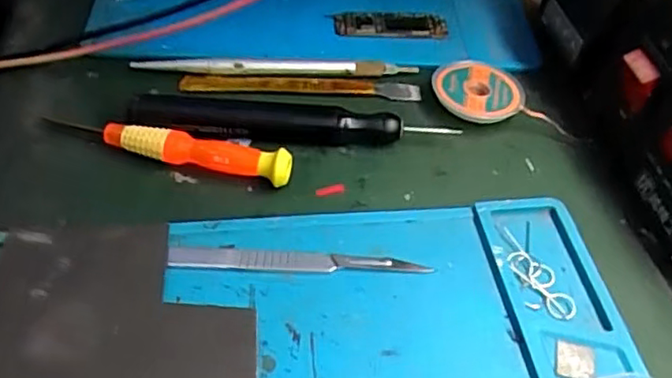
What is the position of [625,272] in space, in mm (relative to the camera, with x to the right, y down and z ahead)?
(122, 35, 263)

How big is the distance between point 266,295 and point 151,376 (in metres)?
0.050

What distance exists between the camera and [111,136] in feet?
0.902

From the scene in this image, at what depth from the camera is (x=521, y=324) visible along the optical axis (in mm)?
233

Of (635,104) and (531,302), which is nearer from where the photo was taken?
(531,302)

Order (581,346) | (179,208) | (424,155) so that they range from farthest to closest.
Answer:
1. (424,155)
2. (179,208)
3. (581,346)

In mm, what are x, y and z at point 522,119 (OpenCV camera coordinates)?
(90, -33, 300)

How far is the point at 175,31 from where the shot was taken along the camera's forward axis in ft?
0.975

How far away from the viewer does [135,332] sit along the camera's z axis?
8.56 inches

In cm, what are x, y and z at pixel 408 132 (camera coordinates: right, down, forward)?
(3.4, -2.6, 29.1)

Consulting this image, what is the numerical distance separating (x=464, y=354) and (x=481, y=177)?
0.091m

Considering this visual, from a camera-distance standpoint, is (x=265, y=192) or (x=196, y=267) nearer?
(x=196, y=267)

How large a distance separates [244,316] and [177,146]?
84 millimetres

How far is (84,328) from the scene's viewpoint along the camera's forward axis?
0.214m

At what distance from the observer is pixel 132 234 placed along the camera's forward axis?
0.805 ft

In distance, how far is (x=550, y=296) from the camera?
0.243 metres

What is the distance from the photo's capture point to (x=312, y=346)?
223mm

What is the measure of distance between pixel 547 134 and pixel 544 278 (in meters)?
0.082

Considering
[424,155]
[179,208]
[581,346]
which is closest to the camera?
[581,346]

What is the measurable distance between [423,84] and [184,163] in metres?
0.128

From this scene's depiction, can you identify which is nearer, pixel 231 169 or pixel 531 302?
pixel 531 302

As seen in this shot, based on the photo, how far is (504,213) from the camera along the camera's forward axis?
267mm

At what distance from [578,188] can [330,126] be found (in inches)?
4.67
